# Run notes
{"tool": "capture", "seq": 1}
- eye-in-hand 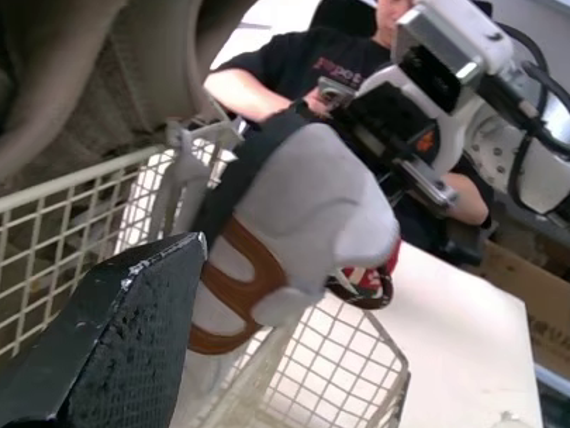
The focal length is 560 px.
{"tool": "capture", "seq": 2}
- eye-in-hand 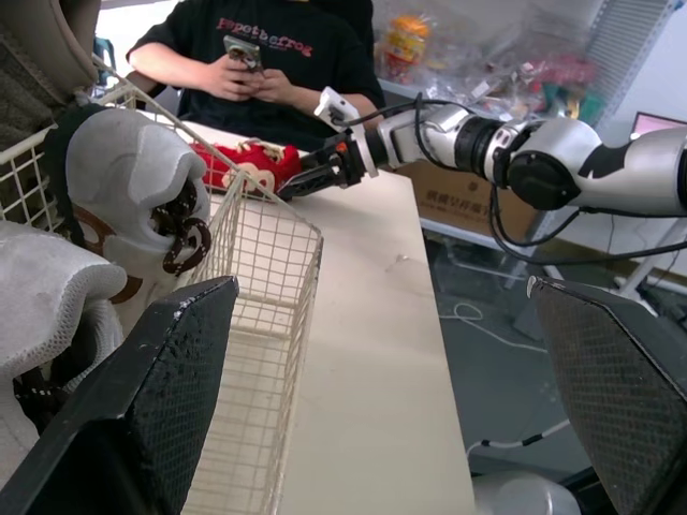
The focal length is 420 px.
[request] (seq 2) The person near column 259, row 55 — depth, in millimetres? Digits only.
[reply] 892
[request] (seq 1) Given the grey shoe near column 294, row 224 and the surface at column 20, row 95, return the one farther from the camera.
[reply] grey shoe near column 294, row 224
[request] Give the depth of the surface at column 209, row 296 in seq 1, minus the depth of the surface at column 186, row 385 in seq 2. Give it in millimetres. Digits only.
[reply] 157
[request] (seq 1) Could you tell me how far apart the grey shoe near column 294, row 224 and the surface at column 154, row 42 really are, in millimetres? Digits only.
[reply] 80
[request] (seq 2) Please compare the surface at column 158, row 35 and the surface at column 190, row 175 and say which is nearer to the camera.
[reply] surface at column 190, row 175
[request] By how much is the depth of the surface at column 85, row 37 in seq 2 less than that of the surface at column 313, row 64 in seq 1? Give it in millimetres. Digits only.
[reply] 978
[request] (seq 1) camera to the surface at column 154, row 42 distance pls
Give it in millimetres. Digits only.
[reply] 177
